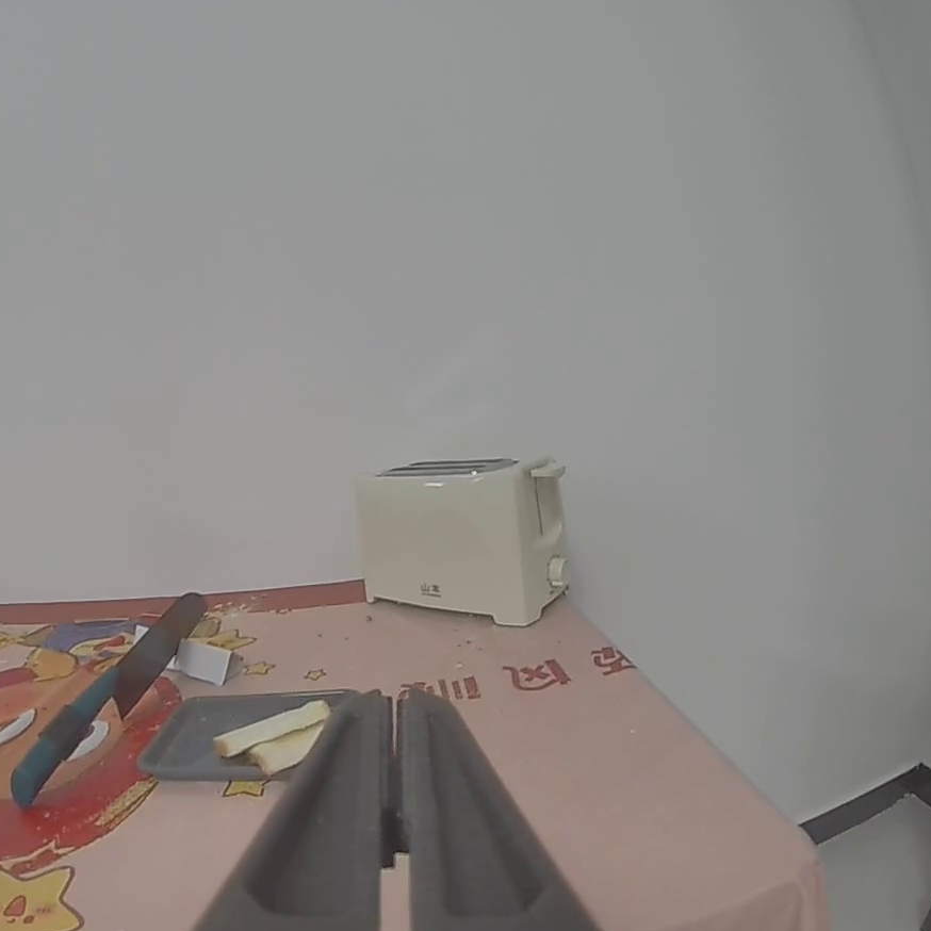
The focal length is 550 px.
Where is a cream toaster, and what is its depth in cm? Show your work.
Position in the image: (446, 533)
Edges: (458, 460), (463, 610)
Size in the image = √((463 − 458)² + (610 − 460)²) = 150 px
Actual size ≈ 16.4 cm
Distance = focal length × actual size / size in the image = 550 × 16.4 / 150 = 60.1 cm
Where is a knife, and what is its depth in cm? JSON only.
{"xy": [127, 681], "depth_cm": 41.4}
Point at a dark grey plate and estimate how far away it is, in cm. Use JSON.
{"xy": [177, 754], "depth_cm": 35.5}
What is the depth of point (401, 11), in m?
0.754
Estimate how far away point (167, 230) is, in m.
0.752
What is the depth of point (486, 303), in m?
0.768
